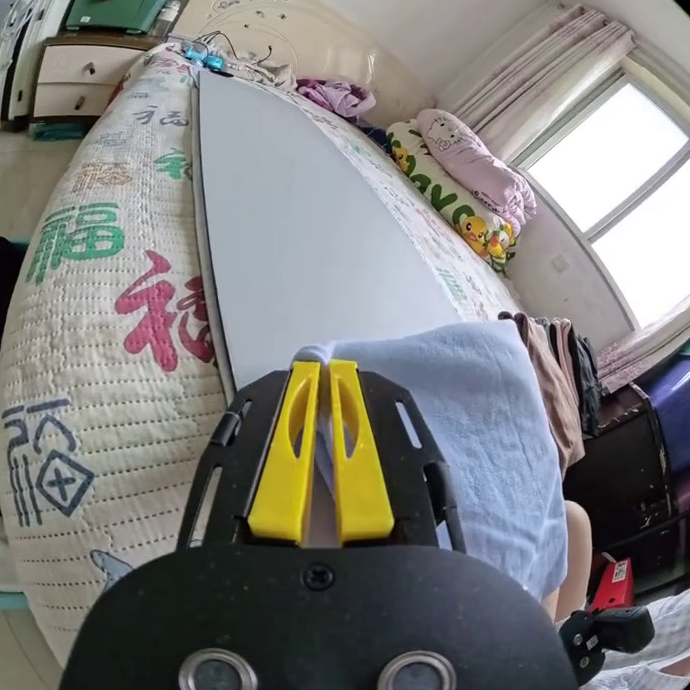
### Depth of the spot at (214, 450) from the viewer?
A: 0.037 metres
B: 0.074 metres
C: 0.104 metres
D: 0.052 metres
B

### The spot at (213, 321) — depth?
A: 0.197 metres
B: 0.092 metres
A

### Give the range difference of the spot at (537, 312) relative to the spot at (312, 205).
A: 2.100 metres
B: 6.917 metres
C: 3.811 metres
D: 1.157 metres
D

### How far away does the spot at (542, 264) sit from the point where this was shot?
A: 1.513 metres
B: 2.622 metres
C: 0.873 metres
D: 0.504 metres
A

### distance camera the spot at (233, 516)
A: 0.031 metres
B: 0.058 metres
B

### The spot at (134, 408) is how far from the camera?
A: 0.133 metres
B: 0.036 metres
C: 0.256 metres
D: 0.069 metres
A

